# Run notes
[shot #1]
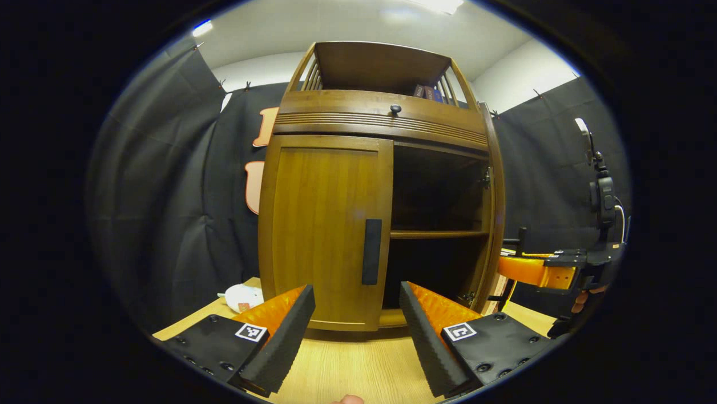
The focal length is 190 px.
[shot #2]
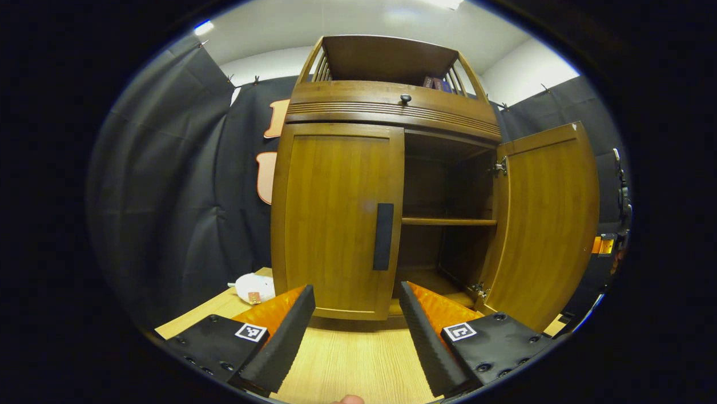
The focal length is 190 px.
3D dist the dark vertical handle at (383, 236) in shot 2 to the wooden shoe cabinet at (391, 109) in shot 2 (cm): 32.9
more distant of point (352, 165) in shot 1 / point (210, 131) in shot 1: point (210, 131) in shot 1
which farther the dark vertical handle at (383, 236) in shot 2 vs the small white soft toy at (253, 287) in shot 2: small white soft toy
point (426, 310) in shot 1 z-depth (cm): 9.4
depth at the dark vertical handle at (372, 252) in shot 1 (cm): 34.0
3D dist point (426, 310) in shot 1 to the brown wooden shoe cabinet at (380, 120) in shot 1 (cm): 41.7
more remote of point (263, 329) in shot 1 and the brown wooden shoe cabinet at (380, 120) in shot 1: brown wooden shoe cabinet at (380, 120) in shot 1
